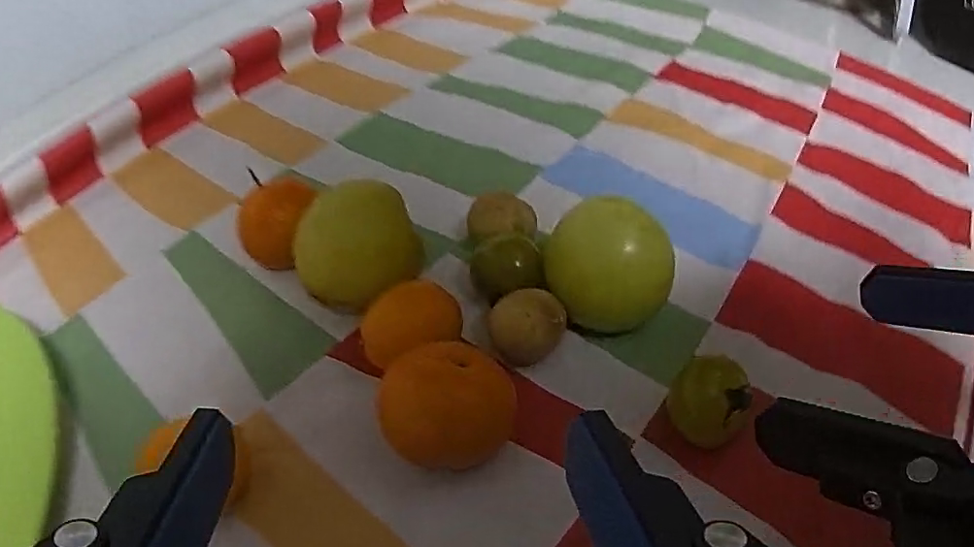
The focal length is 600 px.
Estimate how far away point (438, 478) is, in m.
0.178
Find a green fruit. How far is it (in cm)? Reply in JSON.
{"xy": [354, 242], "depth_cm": 20.9}
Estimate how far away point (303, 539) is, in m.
0.167
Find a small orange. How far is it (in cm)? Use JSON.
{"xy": [446, 401], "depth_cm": 16.3}
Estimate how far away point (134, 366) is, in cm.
22.8
